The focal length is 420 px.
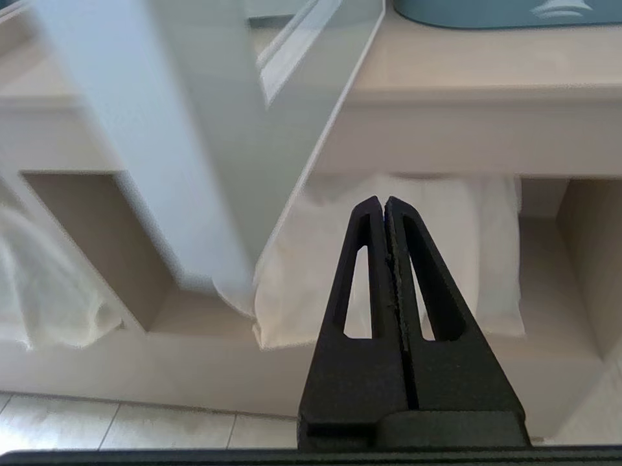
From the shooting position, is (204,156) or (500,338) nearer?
(204,156)

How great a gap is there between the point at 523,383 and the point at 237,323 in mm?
541

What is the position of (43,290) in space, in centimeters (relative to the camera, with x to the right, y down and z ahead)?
(-51.1, 11.0, 85.4)

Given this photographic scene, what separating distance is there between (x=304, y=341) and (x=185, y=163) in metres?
0.626

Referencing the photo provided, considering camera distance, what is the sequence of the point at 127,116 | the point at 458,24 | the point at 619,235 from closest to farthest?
the point at 127,116 → the point at 458,24 → the point at 619,235

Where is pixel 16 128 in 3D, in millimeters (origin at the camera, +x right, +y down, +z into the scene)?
(-321, -115, 489)

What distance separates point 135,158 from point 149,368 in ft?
2.924

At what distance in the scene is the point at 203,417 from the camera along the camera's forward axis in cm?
109.2

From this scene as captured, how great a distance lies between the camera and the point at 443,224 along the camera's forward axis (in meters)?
0.596

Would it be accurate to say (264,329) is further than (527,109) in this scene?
Yes

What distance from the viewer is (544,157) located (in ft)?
1.310

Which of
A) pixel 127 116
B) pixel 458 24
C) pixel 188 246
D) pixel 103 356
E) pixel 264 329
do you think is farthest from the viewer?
pixel 103 356

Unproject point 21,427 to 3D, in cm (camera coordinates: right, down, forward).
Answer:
(-75.2, 50.9, 116.4)

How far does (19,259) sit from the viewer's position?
0.833 metres

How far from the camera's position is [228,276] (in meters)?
0.199

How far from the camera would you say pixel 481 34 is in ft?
1.399

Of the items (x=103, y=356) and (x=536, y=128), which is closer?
(x=536, y=128)

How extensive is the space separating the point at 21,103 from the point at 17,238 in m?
0.458

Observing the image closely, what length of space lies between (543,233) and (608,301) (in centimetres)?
22.5

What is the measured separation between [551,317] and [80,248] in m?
0.787

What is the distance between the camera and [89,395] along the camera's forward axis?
1126mm

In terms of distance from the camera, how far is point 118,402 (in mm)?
1156

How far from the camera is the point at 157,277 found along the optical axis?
85.4 cm
